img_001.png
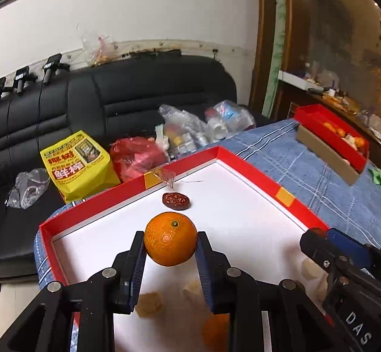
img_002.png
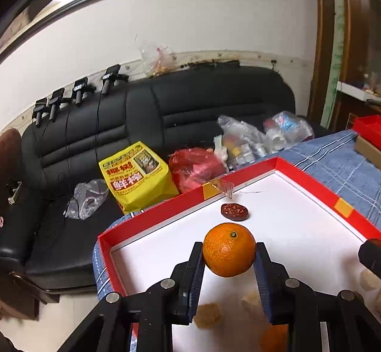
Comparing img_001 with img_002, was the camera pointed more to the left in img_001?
No.
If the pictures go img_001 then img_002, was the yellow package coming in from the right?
No.
